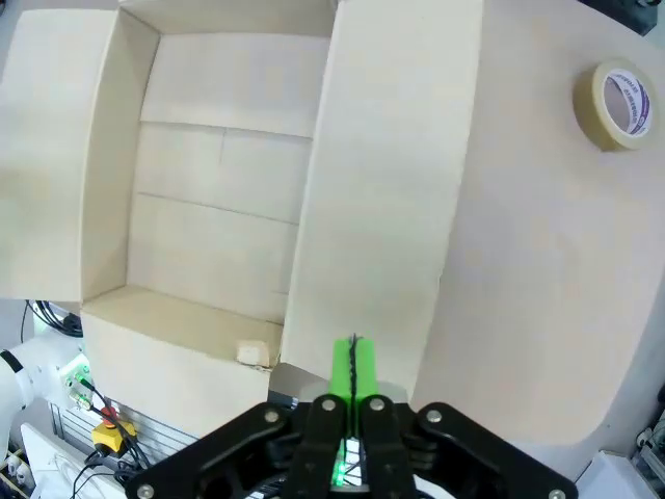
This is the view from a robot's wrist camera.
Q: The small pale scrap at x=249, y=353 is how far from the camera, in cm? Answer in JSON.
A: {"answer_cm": 33.7}
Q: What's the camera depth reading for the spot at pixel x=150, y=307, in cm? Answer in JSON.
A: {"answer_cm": 40.7}
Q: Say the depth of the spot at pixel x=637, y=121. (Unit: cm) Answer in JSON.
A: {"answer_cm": 31.8}
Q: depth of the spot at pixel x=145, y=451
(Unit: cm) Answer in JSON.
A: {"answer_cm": 70.0}
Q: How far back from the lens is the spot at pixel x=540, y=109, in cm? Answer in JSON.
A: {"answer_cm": 35.9}
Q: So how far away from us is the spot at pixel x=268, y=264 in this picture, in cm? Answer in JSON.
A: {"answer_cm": 42.8}
